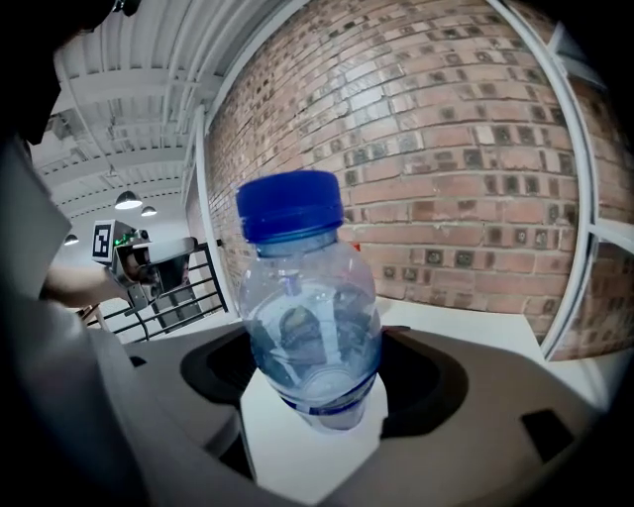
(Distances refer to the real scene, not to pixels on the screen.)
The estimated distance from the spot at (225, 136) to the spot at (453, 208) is 163.2 centimeters.
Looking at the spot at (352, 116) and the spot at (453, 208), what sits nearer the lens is the spot at (453, 208).
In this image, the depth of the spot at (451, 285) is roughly 32.5 centimeters.
